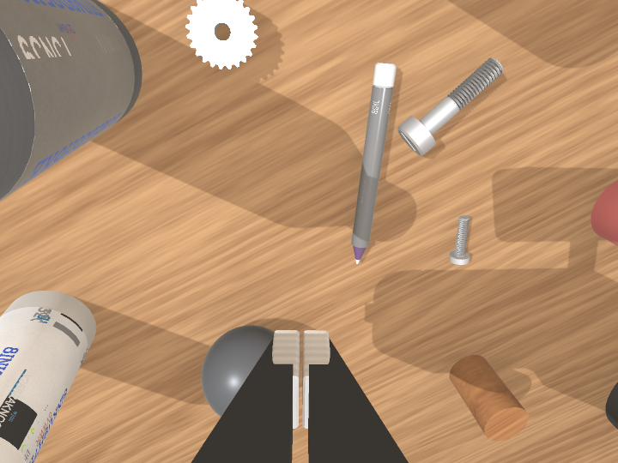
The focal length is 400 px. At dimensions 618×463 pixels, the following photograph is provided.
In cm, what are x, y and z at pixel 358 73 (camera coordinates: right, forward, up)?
(2.4, 19.3, 7.6)

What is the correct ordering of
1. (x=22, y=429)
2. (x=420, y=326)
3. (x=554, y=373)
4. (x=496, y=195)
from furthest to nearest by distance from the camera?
(x=554, y=373), (x=420, y=326), (x=496, y=195), (x=22, y=429)

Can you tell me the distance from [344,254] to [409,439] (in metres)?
0.178

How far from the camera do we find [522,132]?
8.65 inches

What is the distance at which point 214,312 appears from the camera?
0.237 m

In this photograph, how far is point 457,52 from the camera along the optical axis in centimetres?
19.6

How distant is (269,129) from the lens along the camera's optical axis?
19.7cm

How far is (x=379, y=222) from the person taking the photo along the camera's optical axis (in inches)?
9.02

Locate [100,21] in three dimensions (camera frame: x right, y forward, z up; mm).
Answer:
(-72, 140, 72)

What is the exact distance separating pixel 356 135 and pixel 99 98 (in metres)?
0.120

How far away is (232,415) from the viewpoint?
8.5cm

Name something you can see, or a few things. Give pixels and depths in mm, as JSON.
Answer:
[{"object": "pen", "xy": [372, 155], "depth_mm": 201}, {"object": "gear", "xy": [208, 39], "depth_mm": 163}, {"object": "cylinder", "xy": [488, 398], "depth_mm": 254}, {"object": "ball", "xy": [232, 363], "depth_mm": 204}, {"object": "bolt", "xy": [447, 108], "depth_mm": 193}]

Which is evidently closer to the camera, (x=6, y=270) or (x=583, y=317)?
(x=6, y=270)

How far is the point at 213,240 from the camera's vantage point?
21.7cm

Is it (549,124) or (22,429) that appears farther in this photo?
(549,124)

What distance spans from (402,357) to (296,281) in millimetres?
99

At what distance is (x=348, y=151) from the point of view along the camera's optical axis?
0.208 meters

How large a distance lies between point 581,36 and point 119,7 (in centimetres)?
21.8
